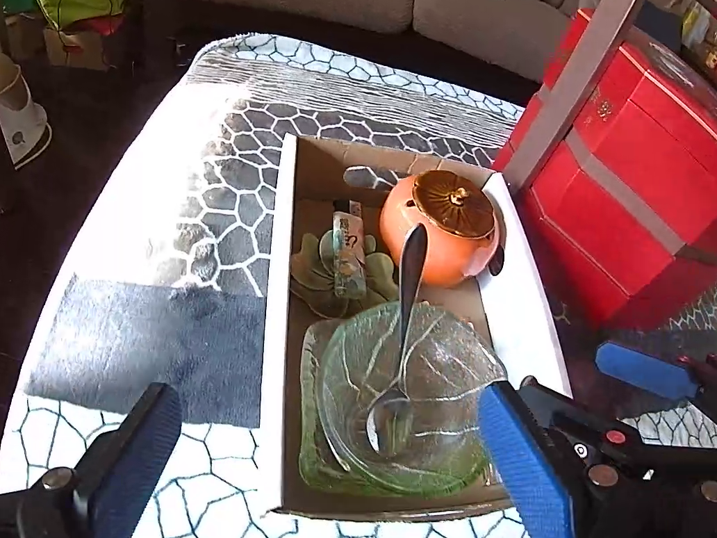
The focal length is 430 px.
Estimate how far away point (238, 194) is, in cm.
34.8
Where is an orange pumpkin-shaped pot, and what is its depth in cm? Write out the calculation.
Position in the image: (442, 201)
Edge pixels: (391, 191), (488, 261)
Size in pixels = √((488 - 391)² + (261 - 191)²) = 120 px
Actual size ≈ 8.6 cm
Distance from the camera = focal length × actual size / size in pixels = 430 × 8.6 / 120 = 30.8 cm
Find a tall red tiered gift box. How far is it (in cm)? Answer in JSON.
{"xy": [654, 191], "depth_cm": 24.7}
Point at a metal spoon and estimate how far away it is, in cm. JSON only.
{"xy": [388, 417], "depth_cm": 17.8}
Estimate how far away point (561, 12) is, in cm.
111.7
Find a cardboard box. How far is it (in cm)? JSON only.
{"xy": [507, 311], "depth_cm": 29.9}
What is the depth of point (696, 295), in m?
0.305
